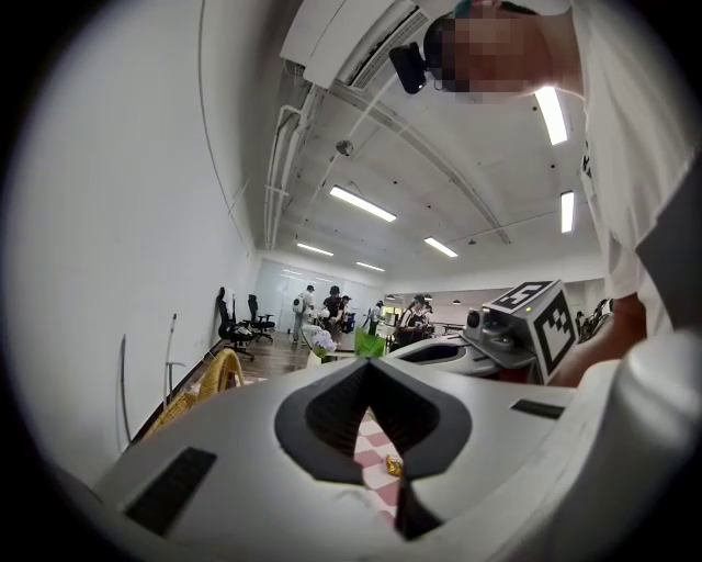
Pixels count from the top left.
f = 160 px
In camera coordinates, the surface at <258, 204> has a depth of 116.7 in.
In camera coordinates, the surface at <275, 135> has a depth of 49.7 in.
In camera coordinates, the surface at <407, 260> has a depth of 232.6 in.
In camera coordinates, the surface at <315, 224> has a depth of 190.4 in.
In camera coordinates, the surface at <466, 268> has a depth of 171.0 in.
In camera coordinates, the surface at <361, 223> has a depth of 175.8 in.
